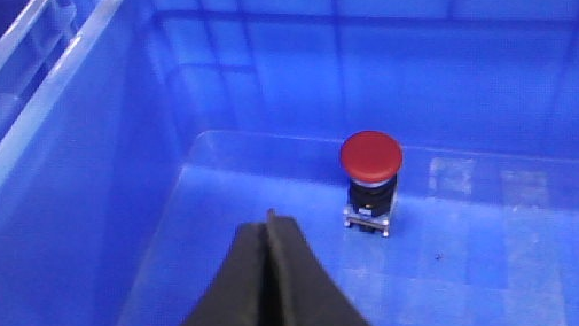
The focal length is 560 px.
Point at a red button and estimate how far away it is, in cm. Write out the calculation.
Location: (370, 155)
Endpoints: (341, 157), (401, 157)
Size in the image = 401 - 341 = 60 px
Real size ≈ 3.7 cm
Distance from the camera = focal length · real size / size in the image = 560 · 3.7 / 60 = 34.5 cm
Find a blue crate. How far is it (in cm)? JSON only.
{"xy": [197, 109], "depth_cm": 45.5}
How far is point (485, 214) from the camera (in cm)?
38.7
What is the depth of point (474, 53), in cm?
35.1
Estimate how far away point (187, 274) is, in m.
0.390
